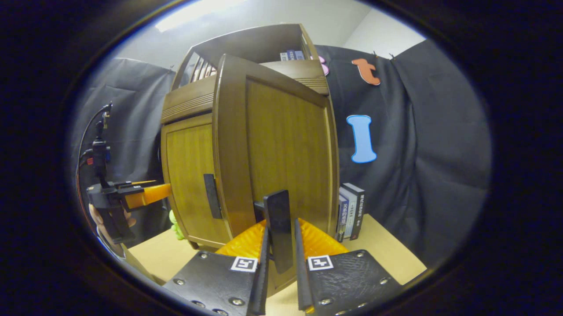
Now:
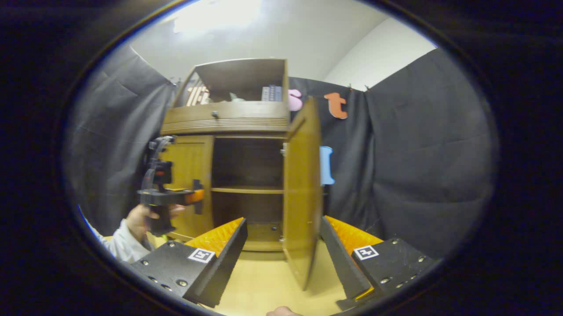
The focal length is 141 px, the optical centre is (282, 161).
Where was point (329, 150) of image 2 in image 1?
[367, 119]
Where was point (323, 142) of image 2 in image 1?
[359, 110]
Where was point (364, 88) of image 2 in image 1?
[389, 56]
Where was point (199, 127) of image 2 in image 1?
[203, 104]
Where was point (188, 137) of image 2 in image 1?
[191, 120]
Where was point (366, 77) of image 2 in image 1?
[389, 44]
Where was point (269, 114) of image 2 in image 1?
[296, 74]
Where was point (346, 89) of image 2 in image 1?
[372, 56]
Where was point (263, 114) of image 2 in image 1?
[288, 75]
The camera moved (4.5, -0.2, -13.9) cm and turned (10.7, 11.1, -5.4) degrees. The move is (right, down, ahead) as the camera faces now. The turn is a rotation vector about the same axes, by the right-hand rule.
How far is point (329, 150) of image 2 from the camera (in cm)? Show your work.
Match in image 1: (367, 119)
Lens distortion: too large to triangulate
Estimated depth ≈ 89.0 cm
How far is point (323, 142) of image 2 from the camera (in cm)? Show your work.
Match in image 1: (359, 110)
Lens distortion: too large to triangulate
Estimated depth ≈ 89.7 cm
